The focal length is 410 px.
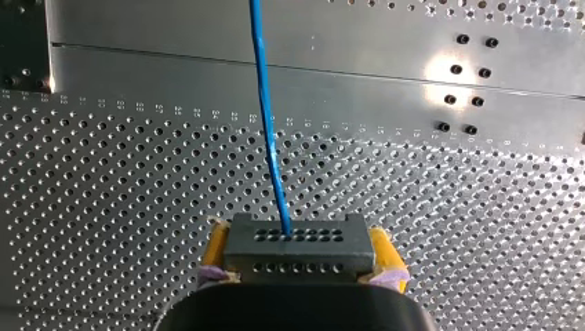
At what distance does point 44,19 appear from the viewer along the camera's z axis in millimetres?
411

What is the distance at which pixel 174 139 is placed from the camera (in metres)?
0.454

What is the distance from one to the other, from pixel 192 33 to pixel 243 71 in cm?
6.2

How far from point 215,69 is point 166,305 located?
295 mm

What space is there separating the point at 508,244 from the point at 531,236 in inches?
1.11

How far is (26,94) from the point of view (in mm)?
438

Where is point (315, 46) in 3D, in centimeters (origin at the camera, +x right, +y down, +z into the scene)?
(2.2, -13.4, 42.5)

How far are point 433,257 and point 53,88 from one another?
0.464 m

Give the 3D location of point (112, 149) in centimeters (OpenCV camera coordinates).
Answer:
(-19.9, -3.0, 45.6)

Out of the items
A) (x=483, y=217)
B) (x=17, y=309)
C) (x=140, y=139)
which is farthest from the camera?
(x=17, y=309)

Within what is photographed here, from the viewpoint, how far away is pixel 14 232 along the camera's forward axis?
486 mm

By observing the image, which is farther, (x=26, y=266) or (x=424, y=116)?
(x=26, y=266)

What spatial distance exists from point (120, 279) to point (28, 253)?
0.111m

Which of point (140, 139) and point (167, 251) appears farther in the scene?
point (167, 251)

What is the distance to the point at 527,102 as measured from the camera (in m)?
0.444

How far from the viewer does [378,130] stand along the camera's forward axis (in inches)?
17.81

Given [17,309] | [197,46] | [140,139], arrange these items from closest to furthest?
1. [197,46]
2. [140,139]
3. [17,309]

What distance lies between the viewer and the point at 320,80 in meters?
0.435

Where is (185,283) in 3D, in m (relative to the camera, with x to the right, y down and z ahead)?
(-0.133, 0.130, 0.509)

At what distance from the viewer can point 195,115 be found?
0.446m

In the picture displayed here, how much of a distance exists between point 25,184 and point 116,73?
0.168 m

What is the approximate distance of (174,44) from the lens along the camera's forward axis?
0.424 meters

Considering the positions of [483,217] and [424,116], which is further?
[483,217]
